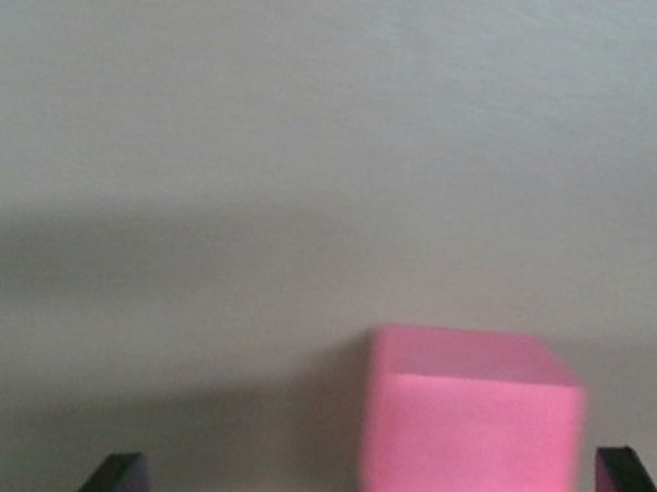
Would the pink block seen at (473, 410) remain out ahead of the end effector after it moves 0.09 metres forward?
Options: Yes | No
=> No
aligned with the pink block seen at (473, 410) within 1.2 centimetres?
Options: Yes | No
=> No
